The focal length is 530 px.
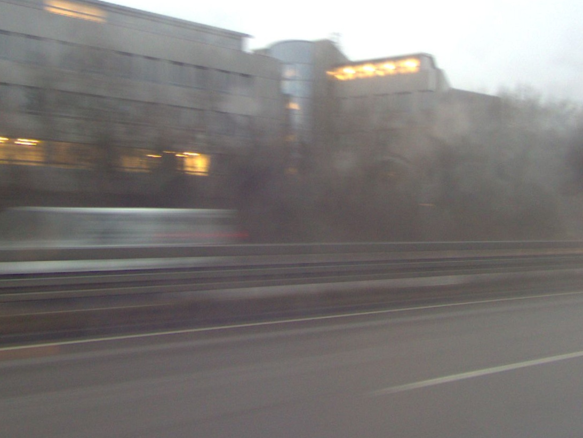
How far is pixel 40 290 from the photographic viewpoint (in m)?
7.41

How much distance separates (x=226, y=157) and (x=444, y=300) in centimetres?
2287

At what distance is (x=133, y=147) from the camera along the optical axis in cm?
2942

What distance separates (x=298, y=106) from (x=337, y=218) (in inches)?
353

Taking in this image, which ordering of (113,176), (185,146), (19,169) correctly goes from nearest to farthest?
(19,169), (113,176), (185,146)

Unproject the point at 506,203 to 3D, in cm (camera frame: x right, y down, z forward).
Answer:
(1714, -122, 4346)

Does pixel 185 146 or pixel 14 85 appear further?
pixel 14 85

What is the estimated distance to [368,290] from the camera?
423 inches

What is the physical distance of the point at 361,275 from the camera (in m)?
10.8

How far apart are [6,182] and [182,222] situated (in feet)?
66.5

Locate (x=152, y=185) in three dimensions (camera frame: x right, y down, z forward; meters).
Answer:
(-7.82, -1.83, 29.08)

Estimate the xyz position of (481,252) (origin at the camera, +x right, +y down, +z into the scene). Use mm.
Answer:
(4899, 831, 13993)

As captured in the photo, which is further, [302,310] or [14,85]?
[14,85]

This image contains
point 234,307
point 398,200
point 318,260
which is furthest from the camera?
point 398,200

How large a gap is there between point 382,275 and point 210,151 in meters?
24.3

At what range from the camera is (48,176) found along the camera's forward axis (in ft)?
90.5

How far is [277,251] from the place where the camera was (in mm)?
10135

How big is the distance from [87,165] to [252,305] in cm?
1995

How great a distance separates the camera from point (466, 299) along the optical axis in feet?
36.5

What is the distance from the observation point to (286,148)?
30.6m

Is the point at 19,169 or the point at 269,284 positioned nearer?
the point at 269,284

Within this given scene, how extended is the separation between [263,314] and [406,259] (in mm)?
3873

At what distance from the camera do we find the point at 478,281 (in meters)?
12.7
